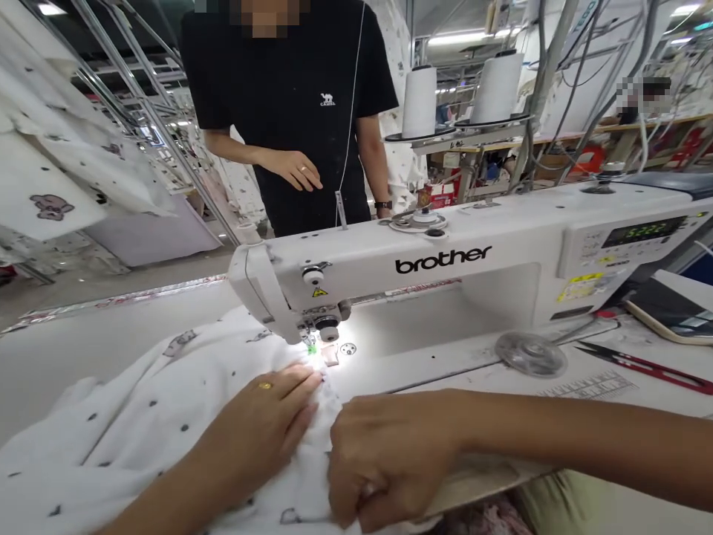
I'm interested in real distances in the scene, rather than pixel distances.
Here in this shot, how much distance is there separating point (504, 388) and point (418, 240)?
0.247 metres

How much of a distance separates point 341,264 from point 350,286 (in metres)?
0.031

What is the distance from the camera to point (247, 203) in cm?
199.6

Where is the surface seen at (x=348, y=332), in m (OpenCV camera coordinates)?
(-0.013, 0.134, 0.361)

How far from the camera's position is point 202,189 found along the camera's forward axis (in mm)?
2003

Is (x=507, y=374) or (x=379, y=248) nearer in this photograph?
(x=379, y=248)

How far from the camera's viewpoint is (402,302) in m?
0.409

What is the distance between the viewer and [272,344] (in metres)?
0.318

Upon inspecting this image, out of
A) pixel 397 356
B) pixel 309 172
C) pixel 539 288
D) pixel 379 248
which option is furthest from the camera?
pixel 309 172

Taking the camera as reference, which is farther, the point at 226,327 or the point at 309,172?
the point at 309,172

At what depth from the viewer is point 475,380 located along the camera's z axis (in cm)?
27.9

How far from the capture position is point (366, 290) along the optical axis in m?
0.214

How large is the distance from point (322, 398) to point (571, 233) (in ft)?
1.103

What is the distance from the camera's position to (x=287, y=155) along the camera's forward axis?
0.504m

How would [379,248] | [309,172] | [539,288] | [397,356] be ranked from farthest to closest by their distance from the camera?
[309,172]
[397,356]
[539,288]
[379,248]

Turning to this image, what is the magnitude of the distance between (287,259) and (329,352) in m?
0.217

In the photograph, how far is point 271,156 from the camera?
516mm

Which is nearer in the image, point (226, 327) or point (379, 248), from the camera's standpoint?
point (379, 248)

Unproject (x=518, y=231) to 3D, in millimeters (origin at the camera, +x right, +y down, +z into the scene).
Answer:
(144, -43, 213)

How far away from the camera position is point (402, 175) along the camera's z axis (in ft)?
2.790

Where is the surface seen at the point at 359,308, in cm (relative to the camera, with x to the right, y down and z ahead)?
(0.4, 9.5, 40.7)

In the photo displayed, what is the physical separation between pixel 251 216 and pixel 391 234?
232.0 cm

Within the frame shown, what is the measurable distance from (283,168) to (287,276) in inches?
17.89
